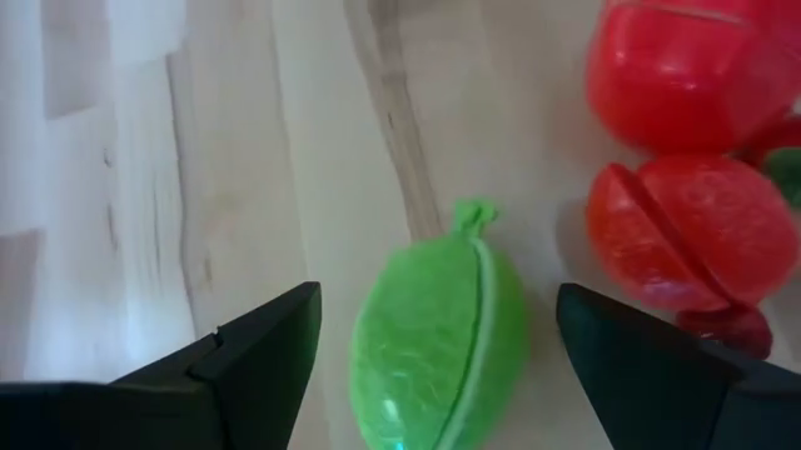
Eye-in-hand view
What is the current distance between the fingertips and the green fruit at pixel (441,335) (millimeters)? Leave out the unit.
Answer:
10
